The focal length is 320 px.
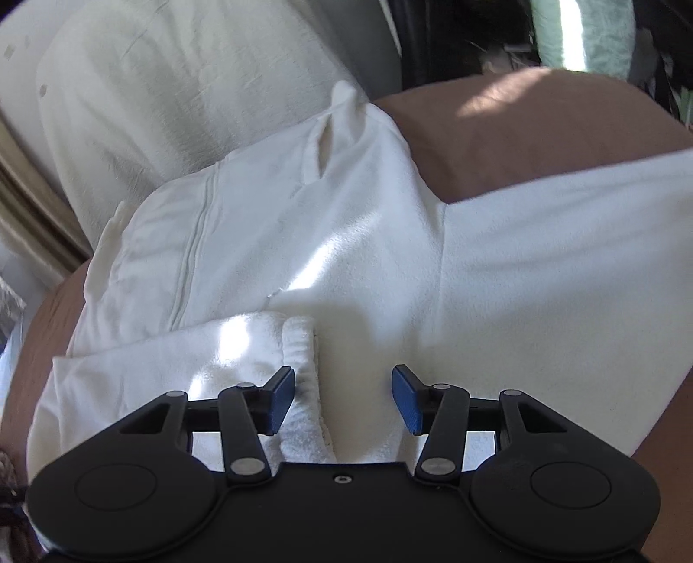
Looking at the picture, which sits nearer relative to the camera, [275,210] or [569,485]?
[569,485]

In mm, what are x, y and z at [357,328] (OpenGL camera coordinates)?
(9, -19, -203)

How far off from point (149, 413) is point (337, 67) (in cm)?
72.2

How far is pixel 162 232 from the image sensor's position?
15.56 inches

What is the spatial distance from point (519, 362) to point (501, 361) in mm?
10

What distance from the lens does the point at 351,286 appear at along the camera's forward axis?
223 mm

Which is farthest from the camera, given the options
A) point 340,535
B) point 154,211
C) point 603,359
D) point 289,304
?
point 154,211

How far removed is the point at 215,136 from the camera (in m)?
0.64

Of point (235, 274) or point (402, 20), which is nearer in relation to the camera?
point (235, 274)

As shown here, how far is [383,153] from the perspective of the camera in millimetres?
291

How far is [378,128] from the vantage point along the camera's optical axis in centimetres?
32.4

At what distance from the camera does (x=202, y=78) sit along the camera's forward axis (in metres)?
0.55

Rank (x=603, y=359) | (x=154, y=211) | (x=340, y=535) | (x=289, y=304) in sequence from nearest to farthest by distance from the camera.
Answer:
(x=340, y=535)
(x=603, y=359)
(x=289, y=304)
(x=154, y=211)

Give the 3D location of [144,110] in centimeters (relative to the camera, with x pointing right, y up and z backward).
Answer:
(-43.9, 41.6, -55.3)

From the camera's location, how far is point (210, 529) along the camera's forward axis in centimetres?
4.0

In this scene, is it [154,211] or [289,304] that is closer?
[289,304]

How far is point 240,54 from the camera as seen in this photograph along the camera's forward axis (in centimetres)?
52.8

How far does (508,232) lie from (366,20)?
29.17 inches

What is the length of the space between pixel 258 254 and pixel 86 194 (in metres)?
0.80

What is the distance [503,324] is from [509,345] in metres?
0.01

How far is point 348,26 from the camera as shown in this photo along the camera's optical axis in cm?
60.0

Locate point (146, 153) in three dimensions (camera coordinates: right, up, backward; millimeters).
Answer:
(-455, 335, -620)

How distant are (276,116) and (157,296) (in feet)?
1.65
